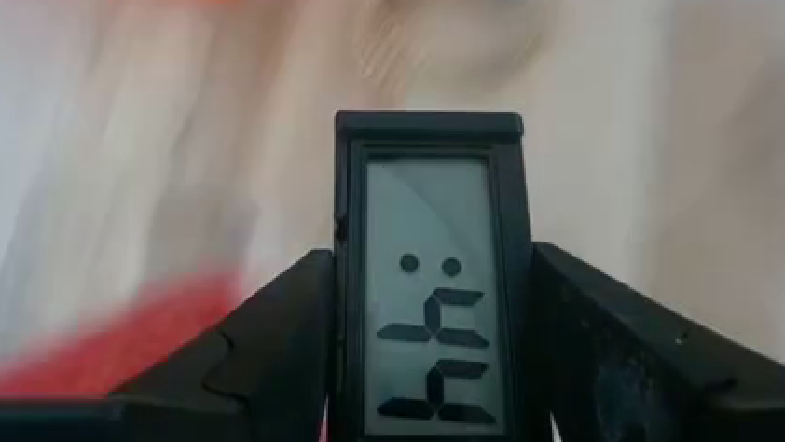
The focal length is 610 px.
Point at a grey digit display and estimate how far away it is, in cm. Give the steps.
Location: (433, 321)
Opposite edges: (434, 159), (434, 435)
Size in the image = 435 - 159 = 276 px
Actual size ≈ 4.7 cm
Distance = focal length · actual size / size in the image = 610 · 4.7 / 276 = 10.4 cm
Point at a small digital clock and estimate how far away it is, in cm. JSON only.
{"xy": [437, 422], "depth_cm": 9.5}
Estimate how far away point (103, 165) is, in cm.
22.5
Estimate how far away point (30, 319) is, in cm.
21.1
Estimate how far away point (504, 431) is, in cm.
9.3
